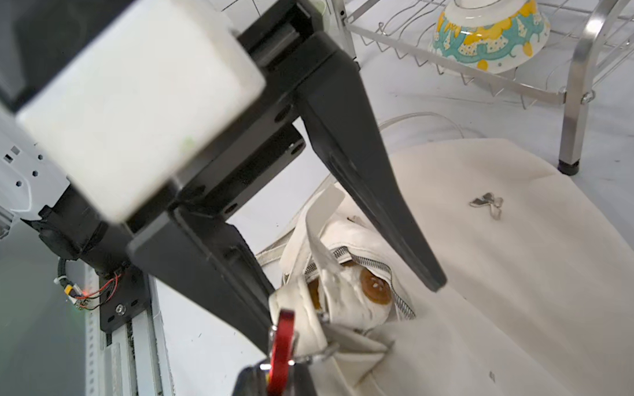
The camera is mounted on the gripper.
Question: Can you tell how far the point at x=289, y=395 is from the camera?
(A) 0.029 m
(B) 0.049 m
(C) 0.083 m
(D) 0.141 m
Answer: (C) 0.083 m

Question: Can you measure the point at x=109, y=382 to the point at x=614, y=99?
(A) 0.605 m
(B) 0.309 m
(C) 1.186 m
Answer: (A) 0.605 m

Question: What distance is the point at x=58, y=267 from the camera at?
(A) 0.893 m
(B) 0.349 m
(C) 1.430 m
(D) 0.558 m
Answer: (D) 0.558 m

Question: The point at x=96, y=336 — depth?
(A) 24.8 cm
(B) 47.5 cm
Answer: (B) 47.5 cm

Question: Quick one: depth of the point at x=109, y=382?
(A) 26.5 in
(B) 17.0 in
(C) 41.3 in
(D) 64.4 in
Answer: (B) 17.0 in

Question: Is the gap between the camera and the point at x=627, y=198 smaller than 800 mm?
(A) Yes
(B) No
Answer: (A) Yes

